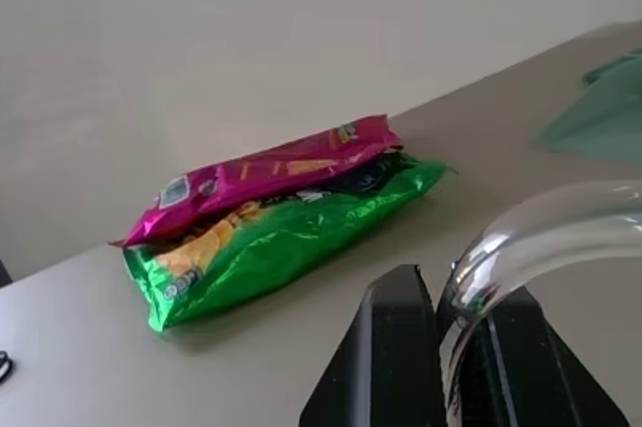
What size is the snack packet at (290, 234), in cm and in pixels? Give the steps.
True size: about 19.5 cm
Edges: (142, 290), (437, 181)
Size in the image = sqrt((437 - 142)^2 + (290 - 181)^2) = 314 px
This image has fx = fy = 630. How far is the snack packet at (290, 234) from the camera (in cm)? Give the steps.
Distance = focal length * true size / size in the image = 630 * 19.5 / 314 = 39.1 cm
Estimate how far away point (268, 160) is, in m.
0.455
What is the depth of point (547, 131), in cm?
46.9
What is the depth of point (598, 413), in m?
0.065
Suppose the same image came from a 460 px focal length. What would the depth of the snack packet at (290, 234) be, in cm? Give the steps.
Distance = focal length * true size / size in the image = 460 * 19.5 / 314 = 28.6 cm
